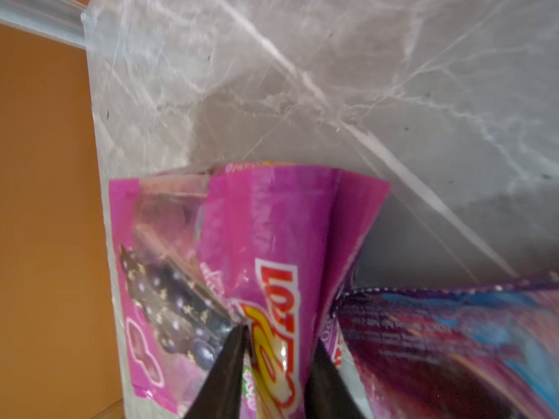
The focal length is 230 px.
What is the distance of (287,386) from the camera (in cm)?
6.9

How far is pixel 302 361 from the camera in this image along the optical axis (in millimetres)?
68

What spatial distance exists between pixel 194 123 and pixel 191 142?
0.61 inches

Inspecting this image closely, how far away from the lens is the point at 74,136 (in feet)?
1.222

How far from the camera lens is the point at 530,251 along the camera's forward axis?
0.267 feet

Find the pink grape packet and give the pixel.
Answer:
[265, 224]

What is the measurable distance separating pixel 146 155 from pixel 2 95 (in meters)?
0.265

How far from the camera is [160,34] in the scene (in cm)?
21.2

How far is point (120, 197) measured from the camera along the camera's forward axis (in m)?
0.128

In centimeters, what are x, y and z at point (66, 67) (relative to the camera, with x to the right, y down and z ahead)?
(-34.4, -21.4, 36.5)

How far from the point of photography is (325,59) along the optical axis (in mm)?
118

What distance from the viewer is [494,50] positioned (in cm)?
8.1

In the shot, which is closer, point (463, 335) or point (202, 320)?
point (463, 335)

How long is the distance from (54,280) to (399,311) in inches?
18.76

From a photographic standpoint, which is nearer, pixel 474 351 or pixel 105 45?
pixel 474 351

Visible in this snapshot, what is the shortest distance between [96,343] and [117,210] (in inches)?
15.87

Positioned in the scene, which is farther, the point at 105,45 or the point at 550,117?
the point at 105,45

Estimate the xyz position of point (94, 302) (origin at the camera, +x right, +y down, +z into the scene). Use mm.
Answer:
(-311, 145, 387)
